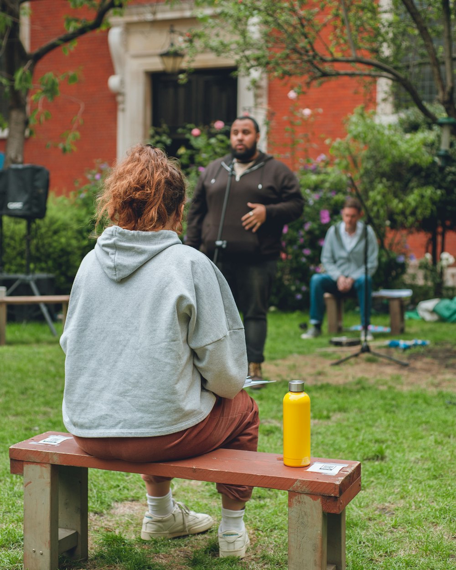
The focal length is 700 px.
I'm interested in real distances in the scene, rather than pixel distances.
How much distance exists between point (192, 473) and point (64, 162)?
1384cm

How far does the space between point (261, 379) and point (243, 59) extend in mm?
3462

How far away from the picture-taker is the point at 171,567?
268cm

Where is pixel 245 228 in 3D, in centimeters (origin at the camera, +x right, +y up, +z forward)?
(13, 42, 524)

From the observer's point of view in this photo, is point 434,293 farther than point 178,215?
Yes

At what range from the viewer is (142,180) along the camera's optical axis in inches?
95.6

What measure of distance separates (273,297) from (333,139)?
12.4ft

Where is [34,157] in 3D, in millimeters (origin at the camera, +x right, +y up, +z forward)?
(-4316, 2842, 15688)

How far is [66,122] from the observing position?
15.4 meters

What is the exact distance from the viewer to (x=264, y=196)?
5367 mm

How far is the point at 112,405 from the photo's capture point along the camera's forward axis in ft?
7.74

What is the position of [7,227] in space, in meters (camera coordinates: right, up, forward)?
(-3.30, 0.86, 10.53)

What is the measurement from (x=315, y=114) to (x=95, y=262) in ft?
36.7

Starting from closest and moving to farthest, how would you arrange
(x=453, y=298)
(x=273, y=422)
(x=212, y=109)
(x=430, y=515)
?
(x=430, y=515)
(x=273, y=422)
(x=453, y=298)
(x=212, y=109)

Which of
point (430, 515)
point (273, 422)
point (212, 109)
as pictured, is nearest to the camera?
point (430, 515)

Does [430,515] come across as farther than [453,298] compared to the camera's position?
No

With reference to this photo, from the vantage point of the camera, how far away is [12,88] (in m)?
9.90

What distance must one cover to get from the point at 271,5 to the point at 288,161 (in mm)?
6129

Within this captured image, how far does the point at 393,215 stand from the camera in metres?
10.7

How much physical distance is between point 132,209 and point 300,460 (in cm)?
103

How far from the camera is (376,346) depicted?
7664 mm

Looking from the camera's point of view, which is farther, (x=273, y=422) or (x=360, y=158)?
(x=360, y=158)

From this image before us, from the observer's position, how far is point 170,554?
2.80 meters
